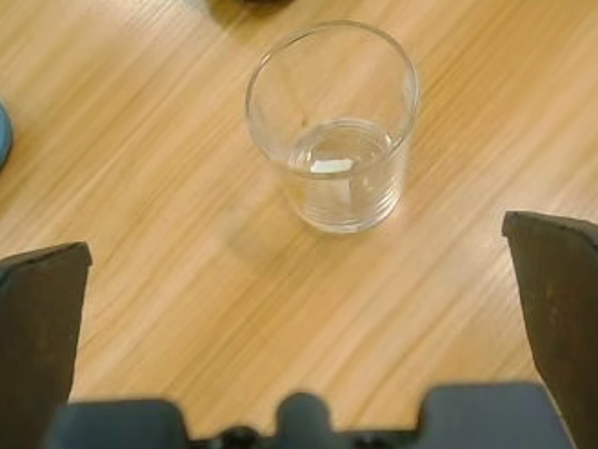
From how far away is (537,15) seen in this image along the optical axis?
321 mm

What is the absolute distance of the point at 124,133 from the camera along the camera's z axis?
33.8 cm

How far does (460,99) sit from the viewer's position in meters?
0.311

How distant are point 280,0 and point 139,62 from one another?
0.097 meters

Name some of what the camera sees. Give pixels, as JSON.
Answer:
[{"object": "clear drinking glass", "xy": [333, 129]}]

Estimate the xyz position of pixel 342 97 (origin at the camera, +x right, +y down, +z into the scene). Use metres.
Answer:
(0.025, -0.071, 0.314)

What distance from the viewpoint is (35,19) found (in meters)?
0.378

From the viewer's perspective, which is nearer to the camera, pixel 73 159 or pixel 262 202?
pixel 262 202

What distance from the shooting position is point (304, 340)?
28.0 centimetres

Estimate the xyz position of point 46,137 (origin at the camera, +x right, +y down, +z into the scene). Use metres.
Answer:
(-0.159, -0.054, 0.346)

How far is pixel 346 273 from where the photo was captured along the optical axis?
289mm

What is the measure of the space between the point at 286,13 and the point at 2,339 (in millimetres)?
303

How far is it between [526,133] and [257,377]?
0.195 m

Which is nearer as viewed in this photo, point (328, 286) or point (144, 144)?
point (328, 286)

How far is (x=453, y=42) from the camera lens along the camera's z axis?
1.061 feet

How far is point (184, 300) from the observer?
297mm

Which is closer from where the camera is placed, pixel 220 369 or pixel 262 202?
pixel 220 369

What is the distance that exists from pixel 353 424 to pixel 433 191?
13.1 centimetres
